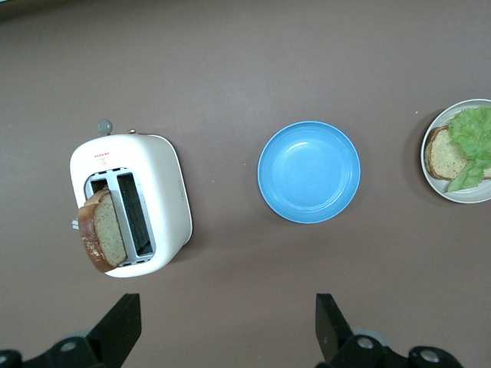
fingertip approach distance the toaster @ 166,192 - 31.9 centimetres
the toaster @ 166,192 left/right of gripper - left
